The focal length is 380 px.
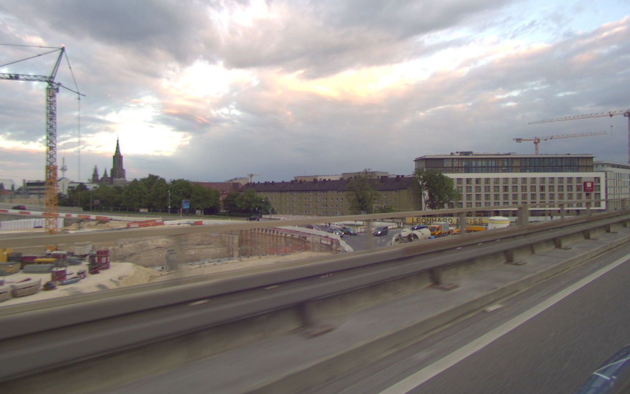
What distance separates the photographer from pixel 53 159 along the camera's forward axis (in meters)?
62.1

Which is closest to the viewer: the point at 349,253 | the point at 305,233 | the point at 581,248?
the point at 581,248

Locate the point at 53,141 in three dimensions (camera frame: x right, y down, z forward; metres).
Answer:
(-44.03, -8.90, 62.29)

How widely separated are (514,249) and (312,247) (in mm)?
67232

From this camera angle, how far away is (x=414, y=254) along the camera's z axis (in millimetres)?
56963

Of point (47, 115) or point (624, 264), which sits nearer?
point (624, 264)

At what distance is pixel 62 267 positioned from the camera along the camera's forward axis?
4610 centimetres

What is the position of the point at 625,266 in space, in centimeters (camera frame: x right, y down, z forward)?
(585, 126, 751)

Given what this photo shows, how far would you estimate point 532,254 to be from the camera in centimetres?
769

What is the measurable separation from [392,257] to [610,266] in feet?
164

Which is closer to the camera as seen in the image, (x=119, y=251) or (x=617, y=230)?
(x=617, y=230)

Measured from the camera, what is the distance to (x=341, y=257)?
6309cm

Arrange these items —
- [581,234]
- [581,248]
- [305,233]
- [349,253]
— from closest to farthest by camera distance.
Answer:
[581,248] < [581,234] < [349,253] < [305,233]

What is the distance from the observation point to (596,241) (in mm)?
9742

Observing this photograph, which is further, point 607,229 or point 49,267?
point 49,267

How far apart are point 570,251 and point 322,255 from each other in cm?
5690

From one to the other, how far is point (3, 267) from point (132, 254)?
120 feet

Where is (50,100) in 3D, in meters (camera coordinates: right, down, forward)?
(-43.78, -15.45, 61.11)

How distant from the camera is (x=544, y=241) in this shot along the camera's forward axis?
832cm

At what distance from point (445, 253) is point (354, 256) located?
13.6m

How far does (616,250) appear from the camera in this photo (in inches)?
375

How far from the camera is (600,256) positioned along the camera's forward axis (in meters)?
8.59

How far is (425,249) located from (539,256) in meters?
28.8
